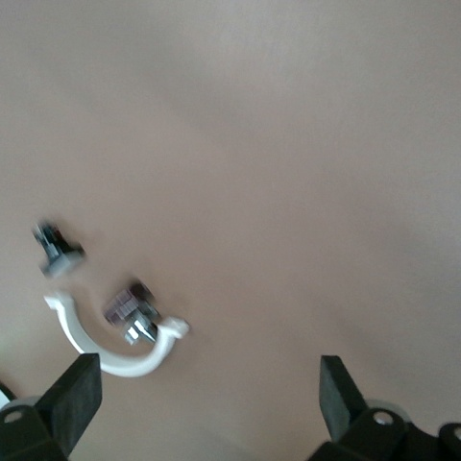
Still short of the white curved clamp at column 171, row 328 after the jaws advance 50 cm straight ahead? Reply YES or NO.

NO

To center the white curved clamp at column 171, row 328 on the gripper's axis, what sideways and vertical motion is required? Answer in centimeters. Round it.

left 7 cm and down 8 cm

